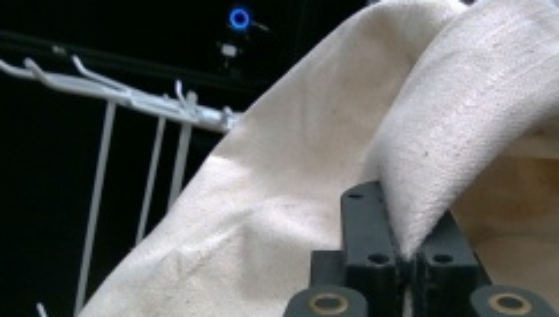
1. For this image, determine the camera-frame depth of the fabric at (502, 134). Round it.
0.1 m
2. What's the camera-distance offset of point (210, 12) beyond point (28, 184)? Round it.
0.2 m
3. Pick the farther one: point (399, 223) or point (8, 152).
point (8, 152)
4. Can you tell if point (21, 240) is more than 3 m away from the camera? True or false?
false
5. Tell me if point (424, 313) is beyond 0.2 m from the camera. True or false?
false
